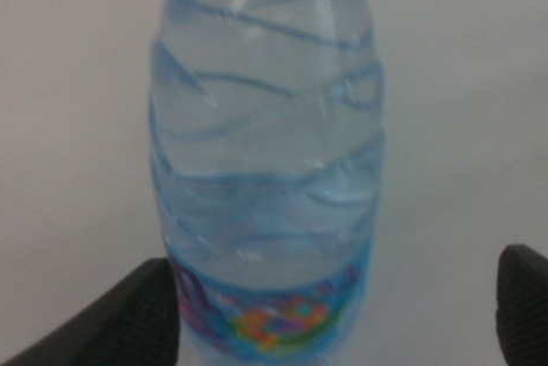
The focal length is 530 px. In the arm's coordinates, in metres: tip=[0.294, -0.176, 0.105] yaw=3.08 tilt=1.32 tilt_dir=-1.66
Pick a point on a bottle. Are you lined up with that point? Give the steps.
Bottle: at (266, 98)
Going straight down, the gripper lands: below the picture
Error right in the picture ≈ -0.030 m
Error up in the picture ≈ 0.198 m
Picture right, in the arm's axes = (cos(yaw), sin(yaw)) = (cos(3.08), sin(3.08)) = (-0.998, 0.062)
Picture up, in the arm's axes = (-sin(yaw), cos(yaw)) = (-0.062, -0.998)
Move = error right × picture right + error up × picture up = -0.030 × (-0.998, 0.062) + 0.198 × (-0.062, -0.998) = (0.018, -0.199) m
Target = tip + move = (0.294, -0.176) + (0.018, -0.199) = (0.312, -0.375) m
Distance to move = √(0.018² + (-0.199)²) = 0.200 m
Lined up (within 0.02 m)? 0.200 ≥ 0.02, so no
